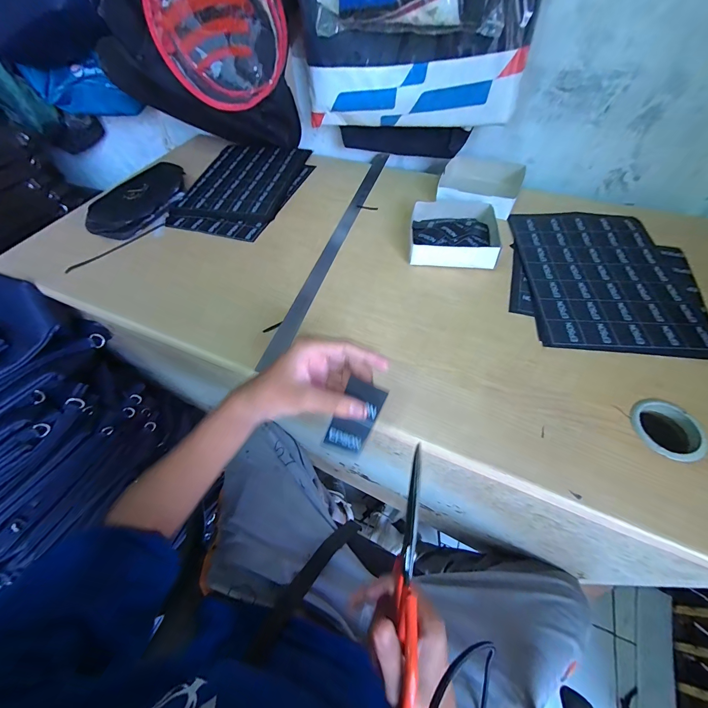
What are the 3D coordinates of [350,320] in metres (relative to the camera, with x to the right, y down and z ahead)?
(-0.005, -0.047, 0.444)

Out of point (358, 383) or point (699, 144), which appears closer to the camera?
point (358, 383)

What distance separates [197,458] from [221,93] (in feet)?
2.239

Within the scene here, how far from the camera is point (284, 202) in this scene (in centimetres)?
64.0

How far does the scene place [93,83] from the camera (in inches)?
30.01

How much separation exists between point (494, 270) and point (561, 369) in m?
0.186

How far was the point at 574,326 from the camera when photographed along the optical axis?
42.3 cm

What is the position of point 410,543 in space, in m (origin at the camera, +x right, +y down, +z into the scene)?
(0.050, 0.168, 0.282)

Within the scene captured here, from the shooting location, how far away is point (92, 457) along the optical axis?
63.7 centimetres

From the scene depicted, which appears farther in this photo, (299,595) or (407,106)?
(407,106)

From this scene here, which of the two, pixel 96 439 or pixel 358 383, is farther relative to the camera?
pixel 96 439

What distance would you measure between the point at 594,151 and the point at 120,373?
1.052 m

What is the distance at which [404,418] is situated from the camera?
366 mm

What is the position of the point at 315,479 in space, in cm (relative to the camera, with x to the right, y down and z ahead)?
(-9.6, 31.5, 79.7)

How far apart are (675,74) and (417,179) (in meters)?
0.418

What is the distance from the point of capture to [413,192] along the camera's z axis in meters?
0.650

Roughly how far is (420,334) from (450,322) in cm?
4.9

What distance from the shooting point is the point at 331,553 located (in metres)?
0.498

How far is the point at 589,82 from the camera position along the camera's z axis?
1.760 ft

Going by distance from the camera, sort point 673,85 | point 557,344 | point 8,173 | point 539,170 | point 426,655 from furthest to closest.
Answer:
1. point 8,173
2. point 539,170
3. point 673,85
4. point 557,344
5. point 426,655

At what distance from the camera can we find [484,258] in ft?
1.574

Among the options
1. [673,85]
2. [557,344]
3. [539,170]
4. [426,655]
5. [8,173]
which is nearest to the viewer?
[426,655]

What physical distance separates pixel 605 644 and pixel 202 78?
1531 millimetres
